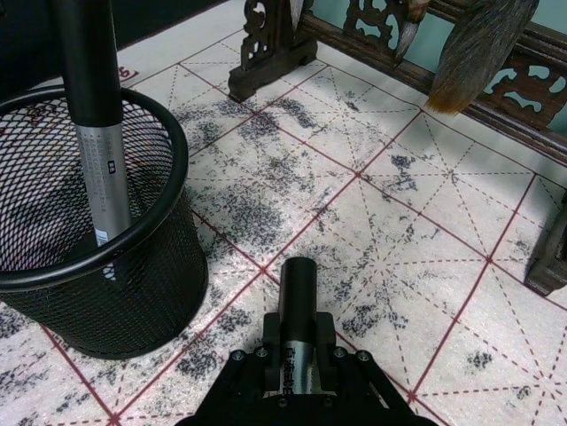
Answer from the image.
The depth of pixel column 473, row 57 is 168 millimetres.
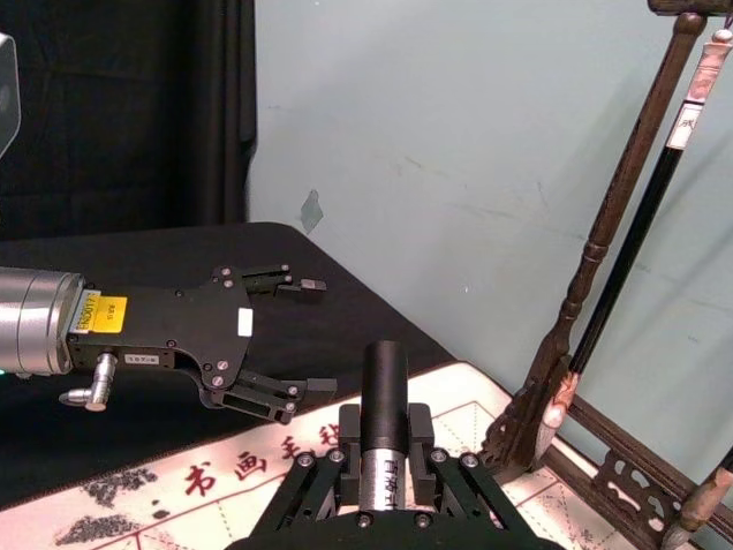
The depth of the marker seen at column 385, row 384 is 164 millimetres.
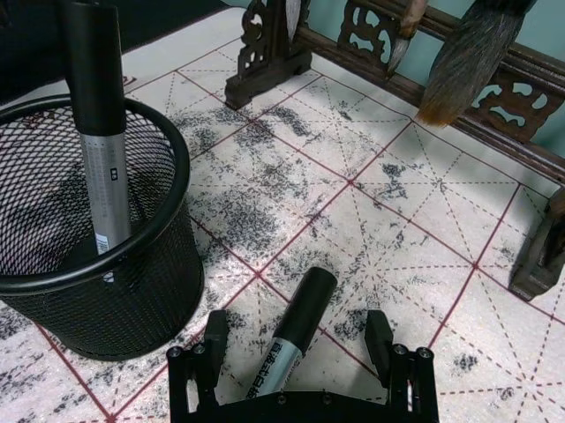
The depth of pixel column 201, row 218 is 223 millimetres.
